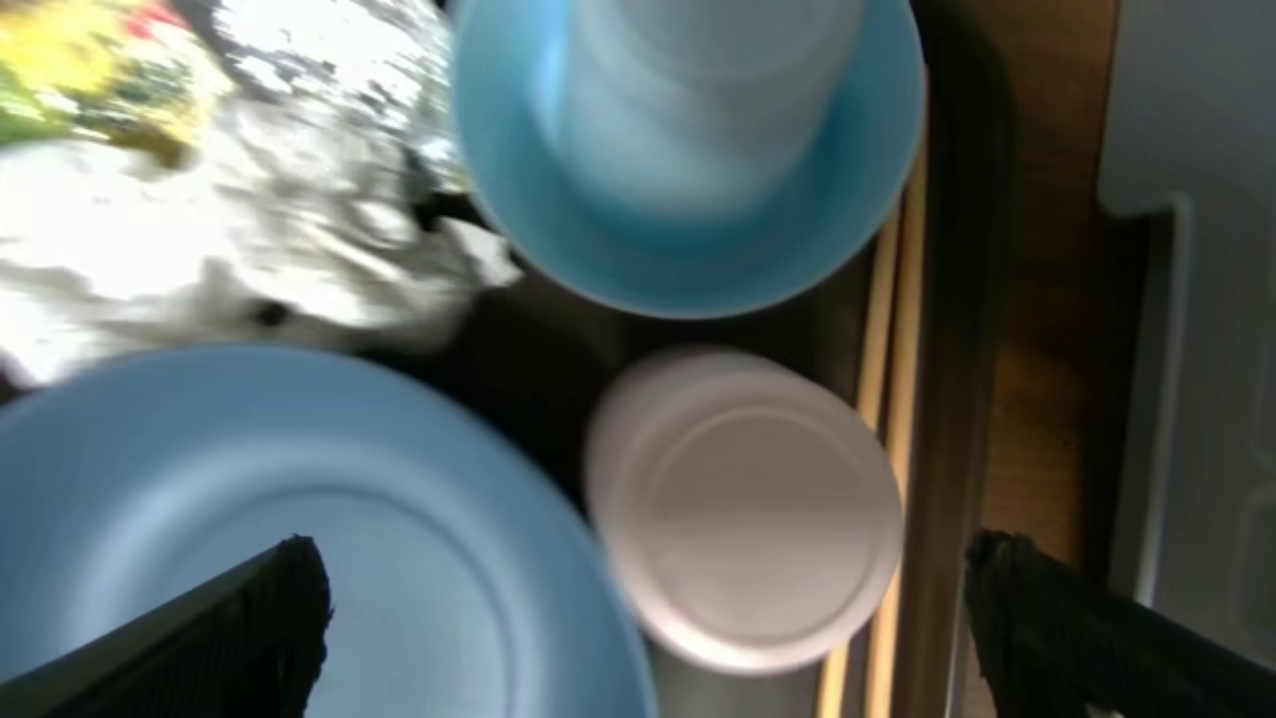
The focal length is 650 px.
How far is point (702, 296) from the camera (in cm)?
16.8
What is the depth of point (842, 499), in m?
0.120
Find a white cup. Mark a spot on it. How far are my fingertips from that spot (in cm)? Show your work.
Where the fingertips would meet: pixel (630, 594), depth ≈ 9.5 cm
White cup: pixel (742, 497), depth ≈ 12.0 cm
Forward = object depth − fingertip depth = 12.0 − 9.5 = 2.5 cm
Right of the fingertips ≈ 2.1 cm
Down from the fingertips ≈ -0.9 cm
Straight-line distance = √(forward² + right² + down²) = √(2.5² + 2.1² + (-0.9)²) = 3.4 cm
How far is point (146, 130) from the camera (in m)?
0.179
